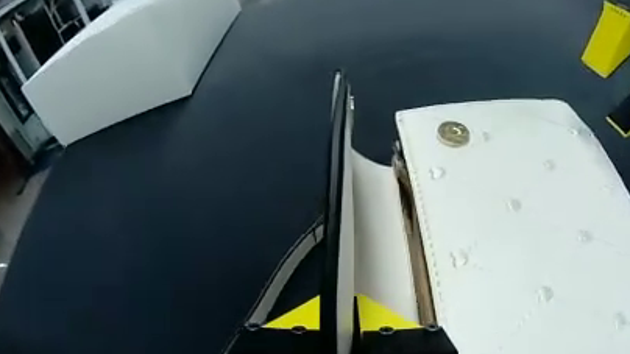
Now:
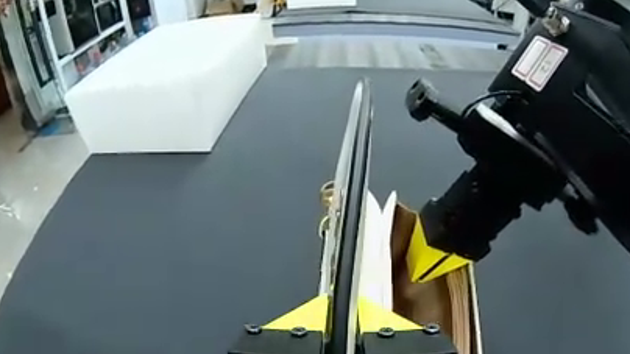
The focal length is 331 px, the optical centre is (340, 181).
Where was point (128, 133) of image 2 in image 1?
[96, 105]
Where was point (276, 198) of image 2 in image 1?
[279, 115]
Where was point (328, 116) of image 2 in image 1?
[320, 29]
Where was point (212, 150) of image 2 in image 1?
[193, 93]
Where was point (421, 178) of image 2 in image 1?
[452, 58]
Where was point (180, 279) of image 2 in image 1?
[169, 244]
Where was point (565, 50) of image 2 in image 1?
moved
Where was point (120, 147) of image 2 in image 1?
[92, 125]
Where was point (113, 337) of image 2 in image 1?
[97, 344]
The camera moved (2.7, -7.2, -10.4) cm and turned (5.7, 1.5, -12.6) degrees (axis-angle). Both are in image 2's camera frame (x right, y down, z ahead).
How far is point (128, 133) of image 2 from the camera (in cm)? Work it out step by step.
Same point in image 1: (96, 105)
Lens distortion: too large to triangulate
Depth by eye ~ 50.9 cm
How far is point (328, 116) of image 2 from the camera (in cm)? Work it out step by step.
Same point in image 1: (320, 29)
Lens distortion: too large to triangulate
Depth by eye ~ 60.8 cm
